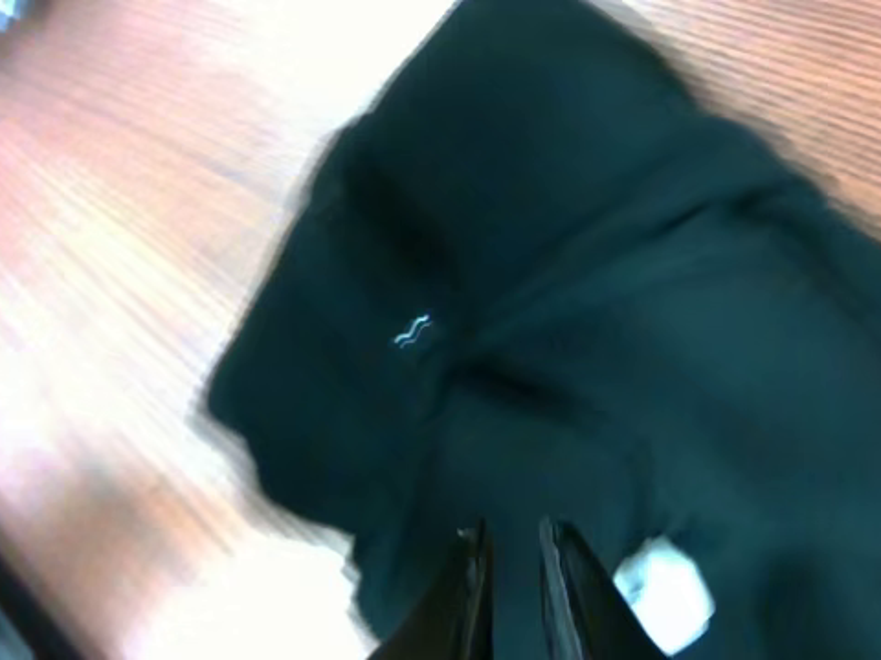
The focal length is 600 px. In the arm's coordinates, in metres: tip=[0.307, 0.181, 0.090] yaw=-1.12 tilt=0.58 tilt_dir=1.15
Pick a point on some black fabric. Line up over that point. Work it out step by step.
Black fabric: pixel (584, 330)
Where the gripper would land: (633, 458)
Error right in the picture ≈ -0.013 m
Error up in the picture ≈ 0.034 m
Picture right, in the arm's axes = (cos(yaw), sin(yaw)) = (cos(-1.12), sin(-1.12)) = (0.436, -0.900)
Picture up, in the arm's axes = (-sin(yaw), cos(yaw)) = (0.900, 0.436)
Move = error right × picture right + error up × picture up = -0.013 × (0.436, -0.900) + 0.034 × (0.900, 0.436) = (0.025, 0.027) m
New position = tip + move = (0.307, 0.181) + (0.025, 0.027) = (0.332, 0.208) m
Distance to move = √(0.025² + 0.027²) = 0.037 m
Already lined up (within 0.02 m)? 0.037 ≥ 0.02, so no
